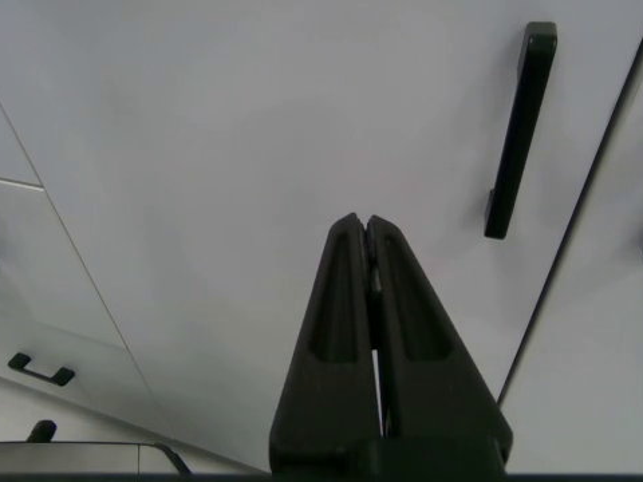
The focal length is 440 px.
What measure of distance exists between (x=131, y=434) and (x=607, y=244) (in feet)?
2.483

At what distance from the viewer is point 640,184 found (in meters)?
0.188

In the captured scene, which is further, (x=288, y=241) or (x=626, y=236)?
(x=288, y=241)

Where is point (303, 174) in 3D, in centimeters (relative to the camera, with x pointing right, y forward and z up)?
(-0.9, 24.8, 3.7)

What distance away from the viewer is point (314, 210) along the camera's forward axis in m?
0.262

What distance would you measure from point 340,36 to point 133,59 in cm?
12.4

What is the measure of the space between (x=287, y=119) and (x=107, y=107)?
0.124 m

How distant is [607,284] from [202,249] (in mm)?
260

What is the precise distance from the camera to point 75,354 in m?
0.555

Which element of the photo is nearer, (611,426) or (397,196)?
(397,196)

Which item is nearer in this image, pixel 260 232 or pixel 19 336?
pixel 260 232

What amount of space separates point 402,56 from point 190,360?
0.369 metres

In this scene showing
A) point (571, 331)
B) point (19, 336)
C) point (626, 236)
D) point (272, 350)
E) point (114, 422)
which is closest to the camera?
point (626, 236)

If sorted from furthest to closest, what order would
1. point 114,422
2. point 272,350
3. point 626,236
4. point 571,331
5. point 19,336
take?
point 114,422 > point 19,336 > point 272,350 > point 571,331 > point 626,236

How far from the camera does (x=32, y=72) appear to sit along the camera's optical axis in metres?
0.280

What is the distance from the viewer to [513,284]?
0.241 m

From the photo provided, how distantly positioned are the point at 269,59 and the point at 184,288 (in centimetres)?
22.1

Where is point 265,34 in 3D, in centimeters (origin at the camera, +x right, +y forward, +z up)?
(-2.5, 20.4, 9.7)

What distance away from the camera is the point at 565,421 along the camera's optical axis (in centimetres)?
30.3

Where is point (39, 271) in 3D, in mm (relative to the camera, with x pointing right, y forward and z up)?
(-286, 452, -31)

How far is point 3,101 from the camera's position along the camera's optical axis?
1.017 feet

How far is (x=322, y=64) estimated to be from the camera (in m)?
0.204

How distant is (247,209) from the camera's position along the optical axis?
0.282 meters
